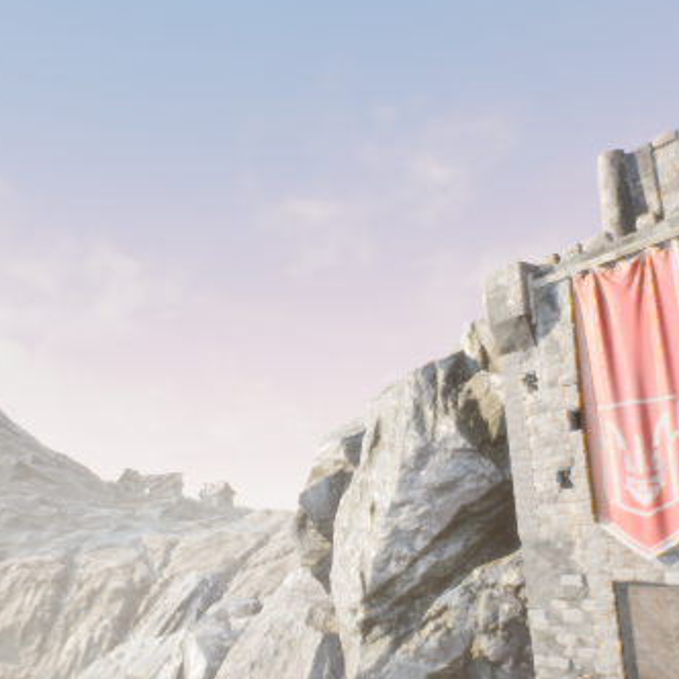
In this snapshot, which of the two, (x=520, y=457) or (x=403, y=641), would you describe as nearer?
(x=520, y=457)

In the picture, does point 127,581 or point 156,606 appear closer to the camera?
point 156,606

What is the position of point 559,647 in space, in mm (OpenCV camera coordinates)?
(7042, 10073, 20849)

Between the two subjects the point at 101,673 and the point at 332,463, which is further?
the point at 101,673

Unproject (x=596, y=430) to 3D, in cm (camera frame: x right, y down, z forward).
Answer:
(783, 303, 2116)

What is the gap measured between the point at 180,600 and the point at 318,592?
13.2 metres

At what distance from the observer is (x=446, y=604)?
24.9m

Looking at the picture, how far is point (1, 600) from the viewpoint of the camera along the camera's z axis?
53.8 m

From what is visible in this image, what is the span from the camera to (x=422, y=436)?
2731 cm

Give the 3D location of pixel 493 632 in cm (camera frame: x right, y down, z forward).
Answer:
(570, 1108, 2386)

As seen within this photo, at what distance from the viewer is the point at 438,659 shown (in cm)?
2446

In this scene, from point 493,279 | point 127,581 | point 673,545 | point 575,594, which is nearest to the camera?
point 673,545

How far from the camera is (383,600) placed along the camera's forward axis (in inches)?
1033

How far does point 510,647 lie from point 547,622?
3.01m

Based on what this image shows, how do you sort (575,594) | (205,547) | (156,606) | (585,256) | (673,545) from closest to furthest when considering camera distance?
(673,545) < (575,594) < (585,256) < (156,606) < (205,547)

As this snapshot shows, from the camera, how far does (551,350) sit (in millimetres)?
22925

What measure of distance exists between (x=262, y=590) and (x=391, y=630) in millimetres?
29545

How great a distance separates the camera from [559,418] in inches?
877

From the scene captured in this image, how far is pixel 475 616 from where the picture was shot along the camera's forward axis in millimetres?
24314

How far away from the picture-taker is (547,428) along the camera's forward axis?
73.9 ft

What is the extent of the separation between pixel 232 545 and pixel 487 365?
48.1m

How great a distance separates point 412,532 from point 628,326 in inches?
439

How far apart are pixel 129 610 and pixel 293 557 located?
613 inches
